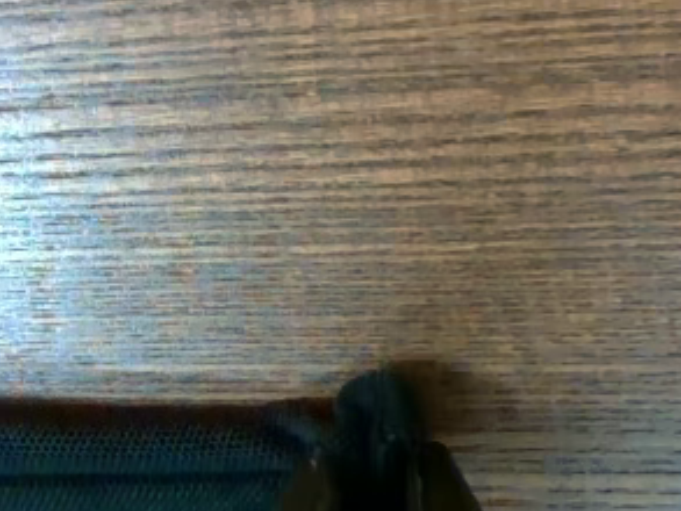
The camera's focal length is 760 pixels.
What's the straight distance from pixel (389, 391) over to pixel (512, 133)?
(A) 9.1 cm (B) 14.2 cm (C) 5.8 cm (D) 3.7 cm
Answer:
D
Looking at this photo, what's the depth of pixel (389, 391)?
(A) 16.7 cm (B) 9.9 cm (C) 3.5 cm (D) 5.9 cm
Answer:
B
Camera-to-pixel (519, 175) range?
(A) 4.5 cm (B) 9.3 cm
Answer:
B
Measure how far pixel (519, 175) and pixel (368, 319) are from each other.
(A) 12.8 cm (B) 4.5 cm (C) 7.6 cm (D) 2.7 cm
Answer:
D
